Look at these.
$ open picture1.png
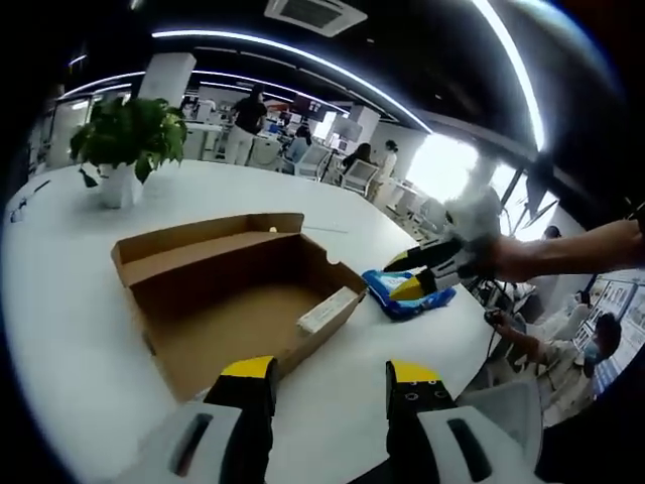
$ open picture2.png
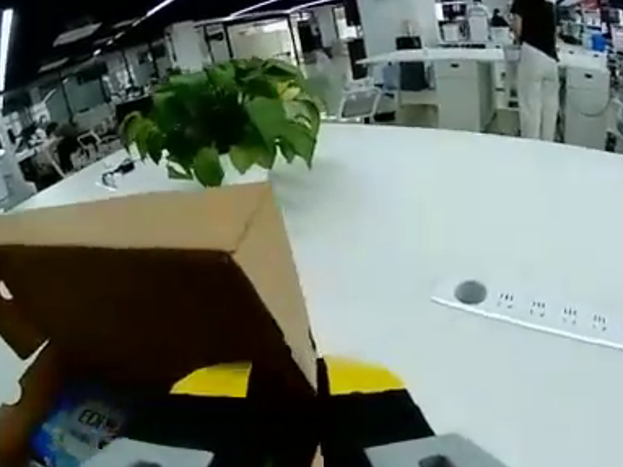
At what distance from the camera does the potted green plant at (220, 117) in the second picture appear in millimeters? 497 millimetres.
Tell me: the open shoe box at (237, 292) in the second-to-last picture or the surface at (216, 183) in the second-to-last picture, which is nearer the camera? The open shoe box at (237, 292) in the second-to-last picture.
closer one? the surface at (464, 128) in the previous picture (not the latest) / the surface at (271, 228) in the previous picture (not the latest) The surface at (271, 228) in the previous picture (not the latest).
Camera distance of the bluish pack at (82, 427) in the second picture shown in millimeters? 230 millimetres.
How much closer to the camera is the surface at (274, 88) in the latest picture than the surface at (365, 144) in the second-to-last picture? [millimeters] 2302 millimetres.
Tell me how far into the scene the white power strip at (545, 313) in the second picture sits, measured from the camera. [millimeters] 309 millimetres.
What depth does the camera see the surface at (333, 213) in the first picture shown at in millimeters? 792 millimetres.
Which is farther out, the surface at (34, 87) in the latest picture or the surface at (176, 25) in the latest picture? The surface at (176, 25) in the latest picture.
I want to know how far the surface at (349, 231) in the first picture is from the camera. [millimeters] 709 millimetres.
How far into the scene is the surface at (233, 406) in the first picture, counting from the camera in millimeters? 61 millimetres.
